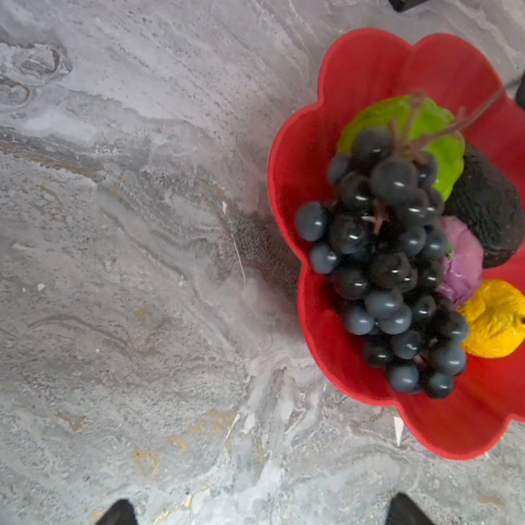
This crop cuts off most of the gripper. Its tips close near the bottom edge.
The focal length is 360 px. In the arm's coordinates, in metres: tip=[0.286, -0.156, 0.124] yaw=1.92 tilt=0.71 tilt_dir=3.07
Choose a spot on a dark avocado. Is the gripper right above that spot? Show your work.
Dark avocado: at (484, 203)
Going straight down, the gripper lands at: (188, 446)
Gap right in the picture ≈ 0.168 m
Gap up in the picture ≈ 0.135 m
Picture right, in the arm's axes = (cos(yaw), sin(yaw)) = (cos(1.92), sin(1.92)) = (-0.342, 0.940)
Picture up, in the arm's axes = (-sin(yaw), cos(yaw)) = (-0.940, -0.342)
Move = gap right × picture right + gap up × picture up = 0.168 × (-0.342, 0.940) + 0.135 × (-0.940, -0.342) = (-0.184, 0.112) m
Target = tip + move = (0.286, -0.156) + (-0.184, 0.112) = (0.102, -0.044) m
Distance to move = √((-0.184)² + 0.112²) = 0.215 m
Lined up (within 0.02 m)? 0.215 ≥ 0.02, so no
